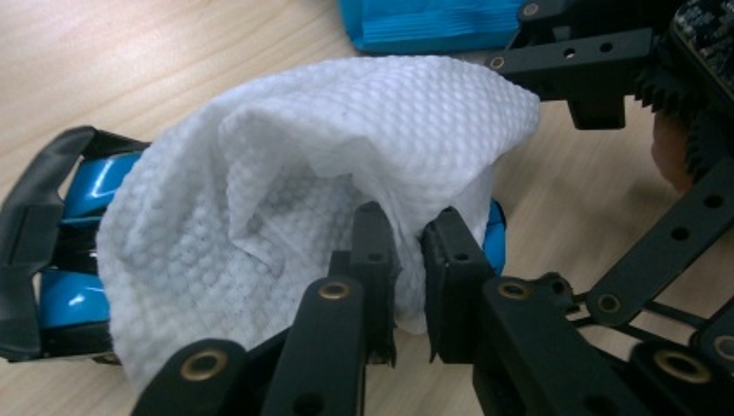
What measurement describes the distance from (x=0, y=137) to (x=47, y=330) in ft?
0.344

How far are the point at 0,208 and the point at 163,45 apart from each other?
0.117 metres

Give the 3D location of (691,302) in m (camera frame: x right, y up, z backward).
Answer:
(0.128, -0.037, -0.147)

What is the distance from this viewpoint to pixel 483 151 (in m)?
0.091

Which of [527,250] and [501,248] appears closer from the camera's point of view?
[501,248]

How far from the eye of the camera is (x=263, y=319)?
9.6cm

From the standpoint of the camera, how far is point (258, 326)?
0.095m

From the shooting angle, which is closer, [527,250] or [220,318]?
[220,318]

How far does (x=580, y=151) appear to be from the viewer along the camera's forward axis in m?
0.183

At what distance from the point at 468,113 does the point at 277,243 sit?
0.060 meters

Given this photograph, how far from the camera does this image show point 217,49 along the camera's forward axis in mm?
188

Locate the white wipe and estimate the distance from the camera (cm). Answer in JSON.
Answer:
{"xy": [303, 189], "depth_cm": 10.3}

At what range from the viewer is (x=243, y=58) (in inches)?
7.36

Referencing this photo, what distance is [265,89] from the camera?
0.100 meters

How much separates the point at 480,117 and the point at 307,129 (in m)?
0.043

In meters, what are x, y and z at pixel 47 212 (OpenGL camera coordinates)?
(-0.087, -0.001, -0.101)

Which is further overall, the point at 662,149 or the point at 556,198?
the point at 556,198

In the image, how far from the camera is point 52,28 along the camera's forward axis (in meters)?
0.182
